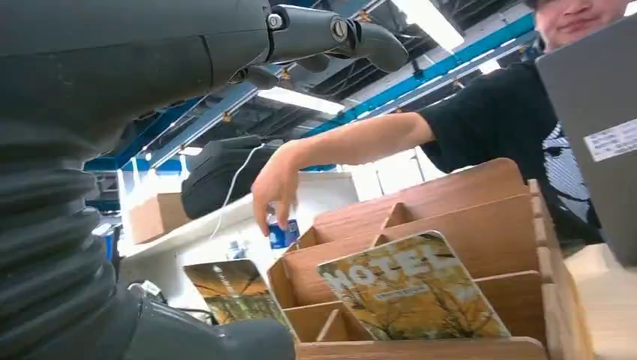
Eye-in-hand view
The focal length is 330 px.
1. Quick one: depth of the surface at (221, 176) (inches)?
31.1in
